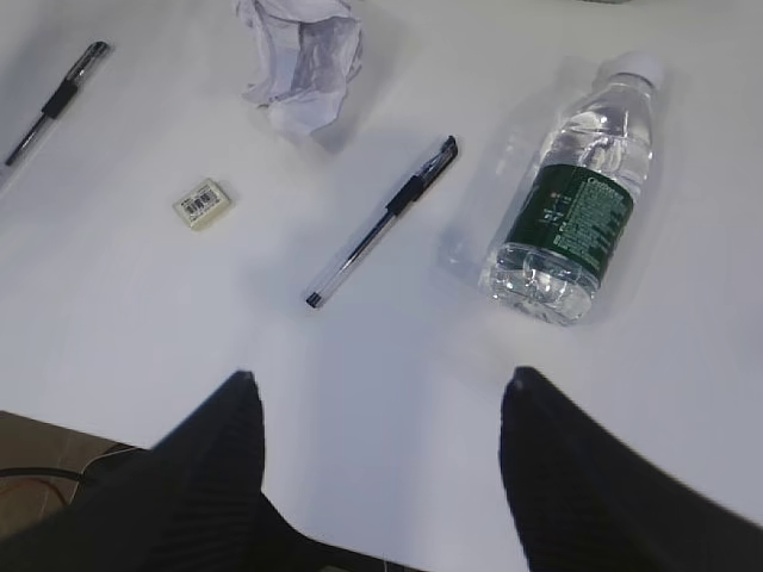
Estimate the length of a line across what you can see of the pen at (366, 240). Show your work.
True span ≈ 14.7 cm
Edge pixels: (310, 304), (456, 142)
Span in the image = √((456 − 310)² + (304 − 142)²) = 218 px
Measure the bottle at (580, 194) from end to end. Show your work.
True span ≈ 17.7 cm
Edge pixels: (529, 313), (641, 52)
Span in the image = √((641 − 529)² + (313 − 52)²) = 284 px
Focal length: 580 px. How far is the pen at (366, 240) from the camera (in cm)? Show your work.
Depth = focal length × true span ÷ span in the image = 580 × 14.7 ÷ 218 = 39.1 cm
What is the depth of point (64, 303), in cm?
40.2
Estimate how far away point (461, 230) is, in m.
0.392
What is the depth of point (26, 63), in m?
0.450
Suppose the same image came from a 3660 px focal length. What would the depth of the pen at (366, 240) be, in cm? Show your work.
Depth = focal length × true span ÷ span in the image = 3660 × 14.7 ÷ 218 = 246.8 cm
